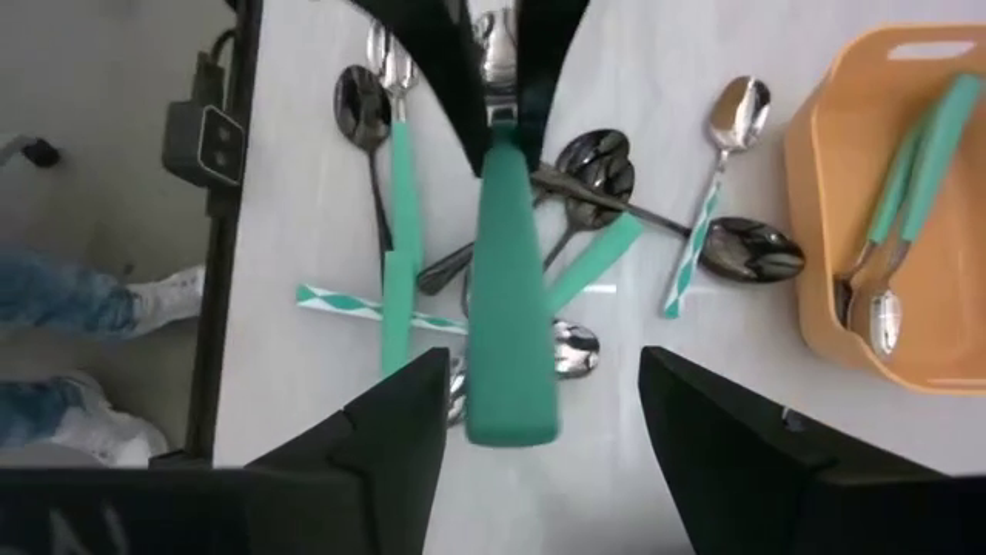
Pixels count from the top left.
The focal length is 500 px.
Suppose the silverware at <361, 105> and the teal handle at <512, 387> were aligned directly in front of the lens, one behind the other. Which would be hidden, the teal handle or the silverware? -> the silverware
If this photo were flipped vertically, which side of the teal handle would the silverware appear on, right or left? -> left
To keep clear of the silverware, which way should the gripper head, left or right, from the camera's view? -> right
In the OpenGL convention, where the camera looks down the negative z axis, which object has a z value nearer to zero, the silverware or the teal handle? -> the teal handle
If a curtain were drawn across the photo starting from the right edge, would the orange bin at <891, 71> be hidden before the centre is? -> yes
